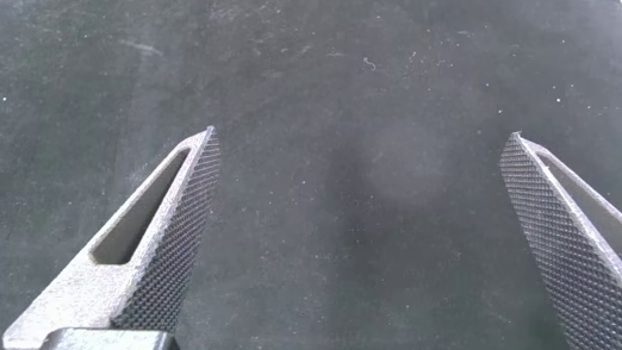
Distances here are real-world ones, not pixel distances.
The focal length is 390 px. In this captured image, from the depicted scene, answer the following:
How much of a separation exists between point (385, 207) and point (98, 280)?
6.53 inches

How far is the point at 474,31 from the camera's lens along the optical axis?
0.273m

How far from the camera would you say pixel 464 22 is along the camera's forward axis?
0.276 meters

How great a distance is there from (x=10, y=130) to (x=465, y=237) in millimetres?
270

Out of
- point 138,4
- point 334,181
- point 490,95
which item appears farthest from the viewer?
point 138,4

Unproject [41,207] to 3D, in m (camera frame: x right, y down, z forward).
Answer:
(-0.145, 0.018, 0.216)

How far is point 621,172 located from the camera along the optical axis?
0.230 meters

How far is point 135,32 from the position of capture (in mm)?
264

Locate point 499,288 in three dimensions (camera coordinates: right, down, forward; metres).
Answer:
(0.101, 0.061, 0.203)

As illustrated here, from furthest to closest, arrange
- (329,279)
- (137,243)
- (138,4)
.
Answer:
(138,4), (329,279), (137,243)

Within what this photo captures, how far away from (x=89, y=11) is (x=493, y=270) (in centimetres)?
30.7

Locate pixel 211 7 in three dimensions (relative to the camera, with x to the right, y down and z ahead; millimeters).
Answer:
(-70, -119, 275)

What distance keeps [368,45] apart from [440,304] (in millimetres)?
172

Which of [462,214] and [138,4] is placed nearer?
[462,214]

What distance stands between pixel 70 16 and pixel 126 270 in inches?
10.22

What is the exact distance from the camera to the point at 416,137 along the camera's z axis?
0.238m

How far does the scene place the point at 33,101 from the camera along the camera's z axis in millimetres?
241

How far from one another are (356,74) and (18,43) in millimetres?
221

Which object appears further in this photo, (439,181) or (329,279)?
(439,181)

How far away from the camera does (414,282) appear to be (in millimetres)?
204

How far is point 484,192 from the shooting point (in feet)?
0.736

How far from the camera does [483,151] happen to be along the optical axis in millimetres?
235

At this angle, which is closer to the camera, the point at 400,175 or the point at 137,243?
the point at 137,243
